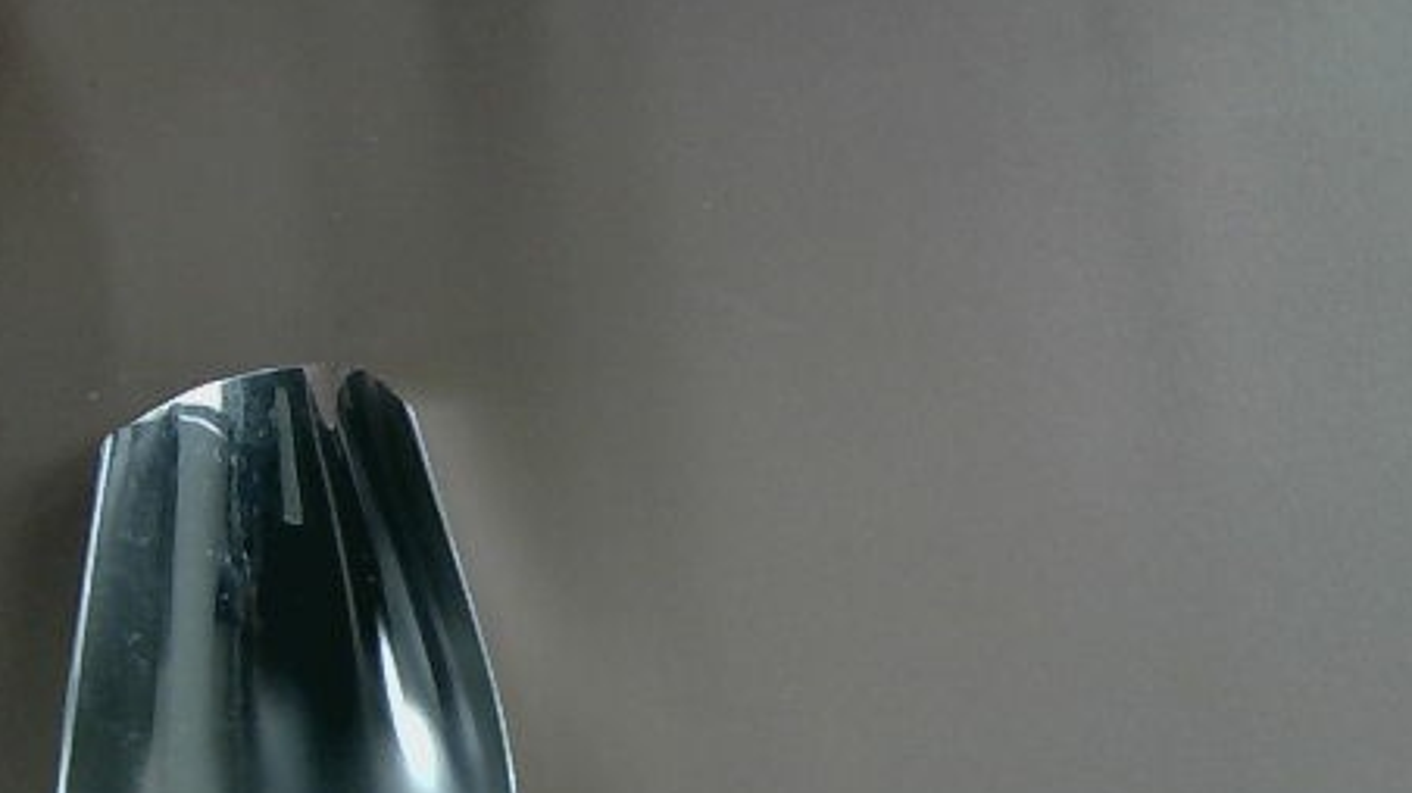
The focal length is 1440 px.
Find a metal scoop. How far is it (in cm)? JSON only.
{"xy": [285, 763], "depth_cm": 30.9}
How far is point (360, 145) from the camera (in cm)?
33.7
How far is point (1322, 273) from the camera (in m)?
0.331
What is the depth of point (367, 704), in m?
0.310
